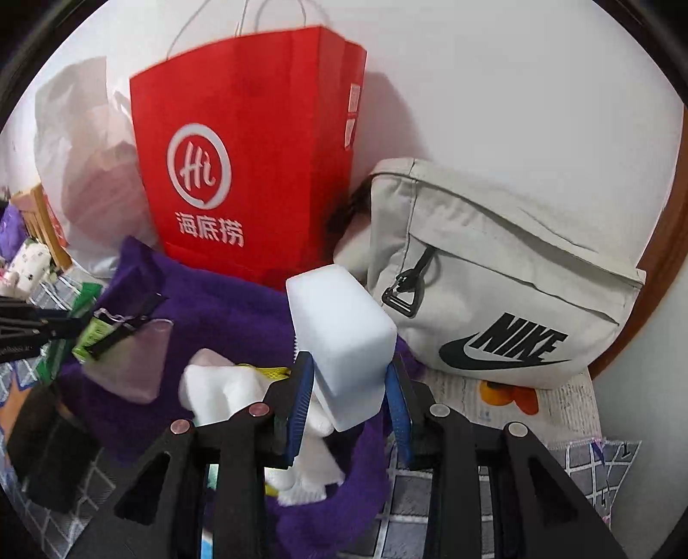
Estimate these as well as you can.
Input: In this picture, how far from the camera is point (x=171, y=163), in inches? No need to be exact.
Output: 8 in.
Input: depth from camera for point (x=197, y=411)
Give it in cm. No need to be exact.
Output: 13 cm.
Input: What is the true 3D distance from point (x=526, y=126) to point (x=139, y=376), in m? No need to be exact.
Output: 0.47 m.
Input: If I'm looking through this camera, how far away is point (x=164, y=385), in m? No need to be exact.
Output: 0.19 m.
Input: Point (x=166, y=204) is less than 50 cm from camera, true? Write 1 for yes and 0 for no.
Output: 1
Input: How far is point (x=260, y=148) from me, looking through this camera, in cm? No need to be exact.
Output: 17 cm.
